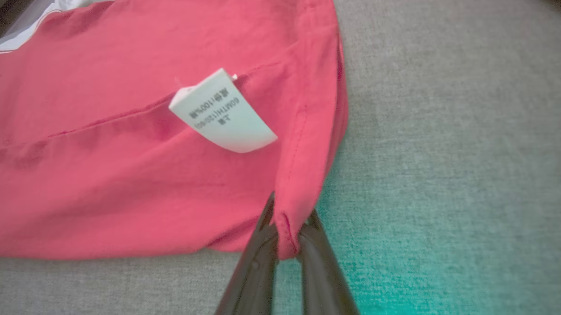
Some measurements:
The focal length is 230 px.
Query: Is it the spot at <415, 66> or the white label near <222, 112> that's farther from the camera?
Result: The farther one is the spot at <415, 66>.
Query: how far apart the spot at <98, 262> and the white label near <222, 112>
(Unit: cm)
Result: Around 10.4 centimetres, point to point.
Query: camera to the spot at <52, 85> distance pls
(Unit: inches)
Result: Its depth is about 7.1 inches.
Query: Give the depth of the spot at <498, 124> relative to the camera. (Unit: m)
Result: I'd estimate 0.098 metres.
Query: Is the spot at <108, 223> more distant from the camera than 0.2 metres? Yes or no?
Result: No
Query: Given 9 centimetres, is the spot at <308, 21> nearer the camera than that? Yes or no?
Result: No
